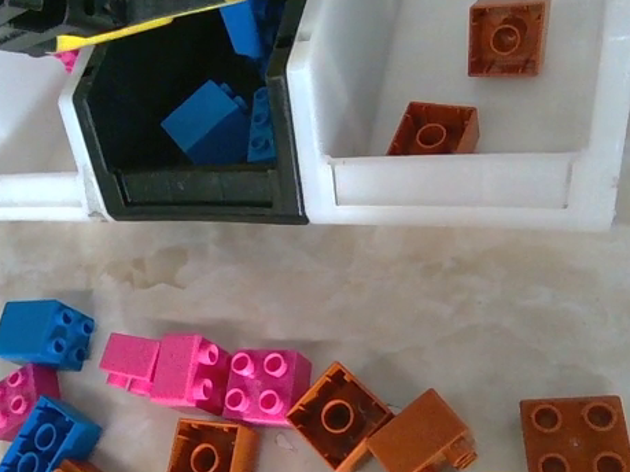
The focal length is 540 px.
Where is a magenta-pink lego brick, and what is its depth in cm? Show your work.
Position in the image: (268, 382)
Edge pixels: (263, 424), (272, 350)
Size in pixels = √((272 − 263)² + (424 − 350)²) = 75 px
Real size ≈ 3.1 cm
Depth = focal length × real size ÷ size in pixels = 540 × 3.1 ÷ 75 = 22.3 cm
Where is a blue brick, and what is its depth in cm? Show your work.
Position in the image: (44, 332)
Edge pixels: (36, 363), (51, 299)
Size in pixels = √((51 − 36)² + (363 − 299)²) = 66 px
Real size ≈ 3.5 cm
Depth = focal length × real size ÷ size in pixels = 540 × 3.5 ÷ 66 = 28.6 cm
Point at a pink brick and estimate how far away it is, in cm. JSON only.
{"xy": [14, 395], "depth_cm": 29.1}
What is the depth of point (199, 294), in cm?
29.2
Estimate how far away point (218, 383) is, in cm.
25.1
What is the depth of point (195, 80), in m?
0.342
